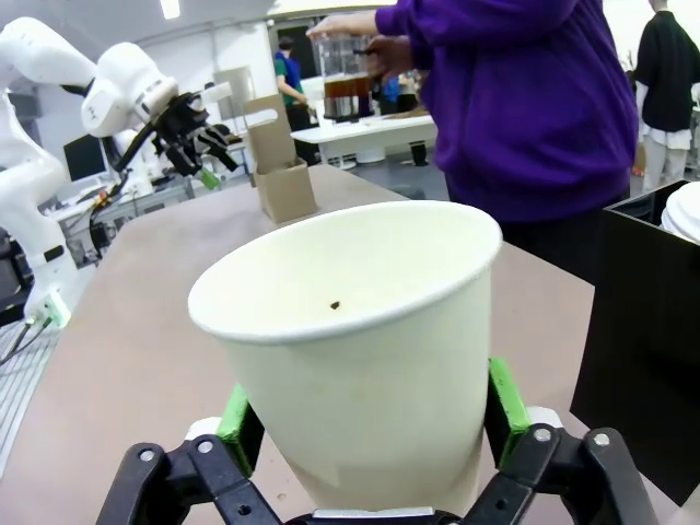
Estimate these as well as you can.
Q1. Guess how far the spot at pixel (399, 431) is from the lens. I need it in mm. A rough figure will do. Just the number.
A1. 88

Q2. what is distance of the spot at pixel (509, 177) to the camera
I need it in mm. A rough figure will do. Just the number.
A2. 489

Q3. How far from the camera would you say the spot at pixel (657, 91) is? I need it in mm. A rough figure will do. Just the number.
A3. 1602

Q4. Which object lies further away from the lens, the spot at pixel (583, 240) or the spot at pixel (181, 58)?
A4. spot at pixel (181, 58)

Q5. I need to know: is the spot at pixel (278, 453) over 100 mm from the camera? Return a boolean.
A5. true

